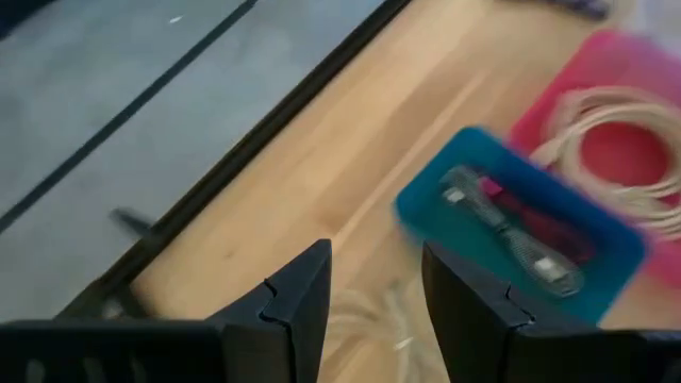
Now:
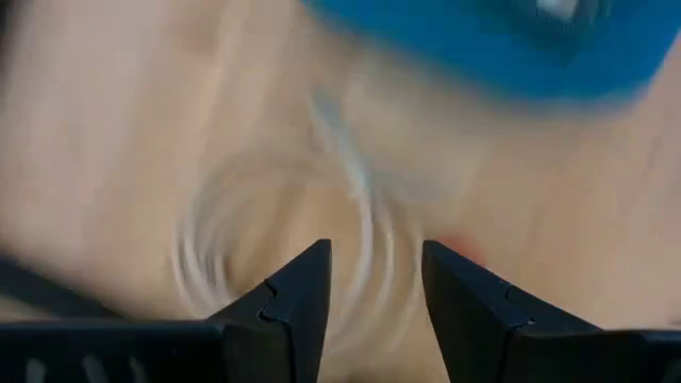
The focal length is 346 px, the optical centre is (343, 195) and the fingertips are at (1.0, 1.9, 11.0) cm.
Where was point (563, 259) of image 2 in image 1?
out of view
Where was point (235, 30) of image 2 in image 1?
[354, 223]
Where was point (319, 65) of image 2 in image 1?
[397, 262]
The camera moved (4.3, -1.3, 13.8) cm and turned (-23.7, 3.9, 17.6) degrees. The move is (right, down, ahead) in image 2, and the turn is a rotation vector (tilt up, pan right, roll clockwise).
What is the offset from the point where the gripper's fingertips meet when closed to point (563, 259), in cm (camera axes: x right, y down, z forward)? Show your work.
In image 1: out of view, so can't triangulate
Estimated depth ≈ 21.6 cm
Right of the camera ≈ 13.9 cm
Down from the camera ≈ 4.1 cm
Offset = (right, down, depth) - fingertips = (13.9, 4.1, 21.6) - (1.0, 1.9, 11.0) = (12.9, 2.2, 10.6) cm
Between the fingers? no
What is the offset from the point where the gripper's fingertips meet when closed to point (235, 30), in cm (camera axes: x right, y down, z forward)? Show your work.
In image 1: (354, 223)
Lens distortion: small
With the camera's turn undone = (354, 223) rotated by (23.7, -3.9, -17.6) degrees = (316, 76)
Parallax in x = 316 - 235 = 81 px
Pixels from centre = 316 - 343 = -27 px
Depth = (focal length × move right - pixels from centre × move ahead) / parallax = (346 × 4.3 - (-27) × 13.8) / 81 = (1487.8 - (-372.6)) / 81 = 1860.4 / 81 = 23.0 cm
Right of the camera ≈ -7.3 cm
Down from the camera ≈ -11.1 cm
Offset = (right, down, depth) - fingertips = (-7.3, -11.1, 23.0) - (1.0, 1.9, 11.0) = (-8.3, -13.0, 12.0) cm
Between the fingers? no
